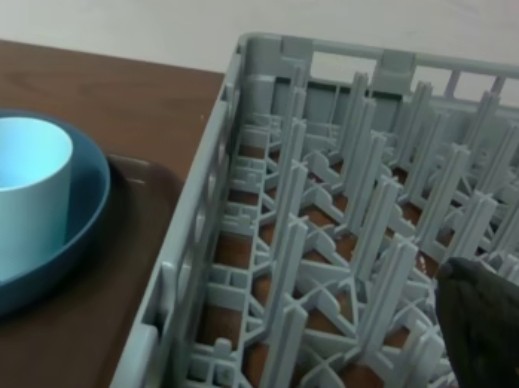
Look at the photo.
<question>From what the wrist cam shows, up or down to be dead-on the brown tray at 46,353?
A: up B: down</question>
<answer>B: down</answer>
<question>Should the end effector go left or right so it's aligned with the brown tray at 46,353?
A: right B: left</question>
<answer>B: left</answer>
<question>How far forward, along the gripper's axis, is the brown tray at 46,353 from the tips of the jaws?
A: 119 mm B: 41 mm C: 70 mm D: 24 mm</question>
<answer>A: 119 mm</answer>
